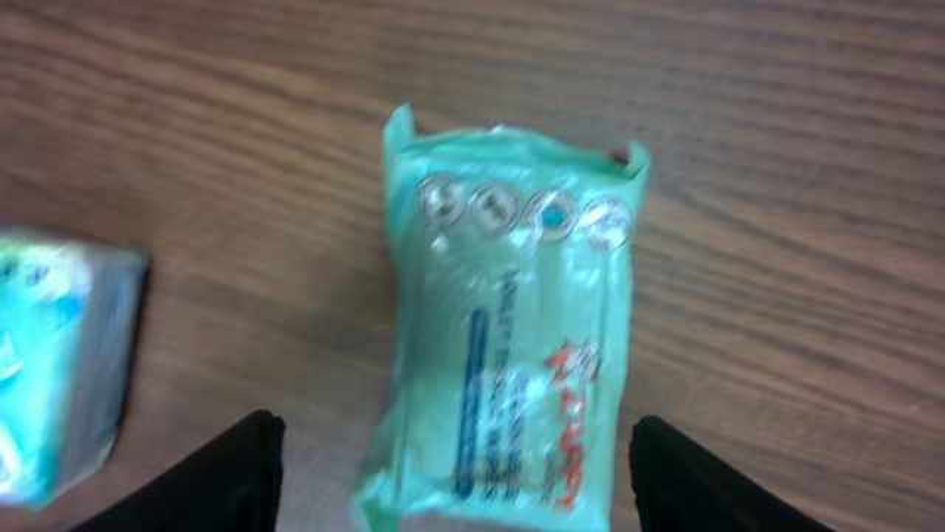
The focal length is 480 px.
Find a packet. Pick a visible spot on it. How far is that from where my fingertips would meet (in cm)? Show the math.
Where the fingertips would meet: pixel (467, 440), depth ≈ 9.5 cm
Packet: pixel (70, 281), depth ≈ 13.0 cm
Ahead = object depth - fingertip depth = 13.0 - 9.5 = 3.5 cm
Right of the fingertips ≈ -10.9 cm
Down from the fingertips ≈ -3.0 cm
Total distance = sqrt(ahead^2 + right^2 + down^2) = sqrt(3.5^2 + (-10.9)^2 + (-3.0)^2) = 11.8 cm
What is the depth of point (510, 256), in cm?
12.5
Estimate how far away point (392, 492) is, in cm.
12.8
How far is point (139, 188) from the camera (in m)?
0.158
